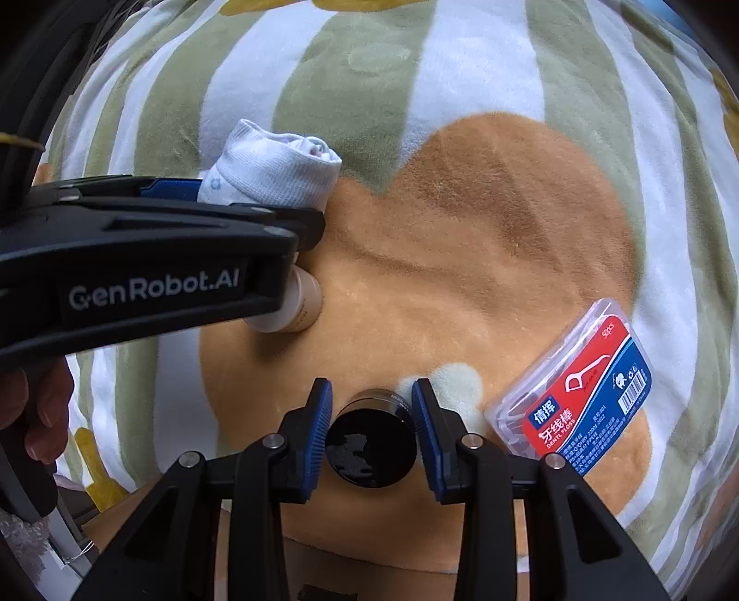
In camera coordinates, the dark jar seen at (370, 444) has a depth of 0.099 metres.
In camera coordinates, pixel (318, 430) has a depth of 0.088 metres.
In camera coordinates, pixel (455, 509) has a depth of 0.120 metres.
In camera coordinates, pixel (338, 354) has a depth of 0.136 metres.
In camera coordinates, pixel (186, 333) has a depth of 0.155 metres.
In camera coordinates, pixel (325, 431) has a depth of 0.099 metres.
